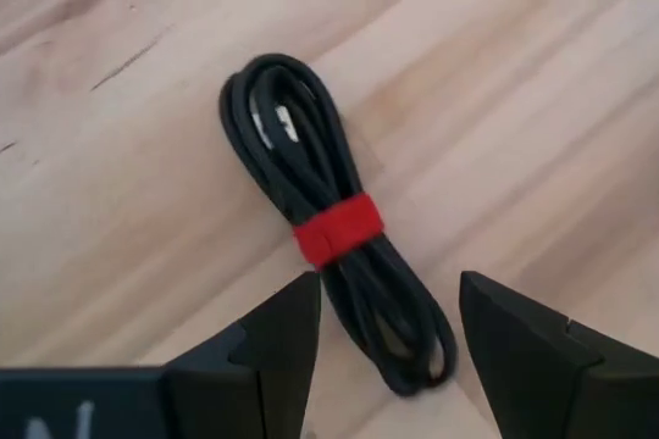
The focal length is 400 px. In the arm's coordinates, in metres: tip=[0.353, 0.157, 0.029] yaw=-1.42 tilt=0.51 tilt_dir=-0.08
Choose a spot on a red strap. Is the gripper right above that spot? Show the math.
Red strap: pixel (342, 227)
Spot straight below the gripper: (381, 290)
Gap right in the image: about -0.013 m
Gap up in the image: about 0.020 m
Image right, in the arm's axes = (cos(yaw), sin(yaw)) = (cos(-1.42), sin(-1.42)) = (0.150, -0.989)
Image up, in the arm's axes = (-sin(yaw), cos(yaw)) = (0.989, 0.150)
Move = gap right * image right + gap up * image up = -0.013 * (0.150, -0.989) + 0.020 * (0.989, 0.150) = (0.018, 0.016) m
New position = tip + move = (0.353, 0.157) + (0.018, 0.016) = (0.371, 0.173) m
Distance to move = sqrt(0.018^2 + 0.016^2) = 0.024 m
Lined up (within 0.02 m)? 0.024 >= 0.02, so no
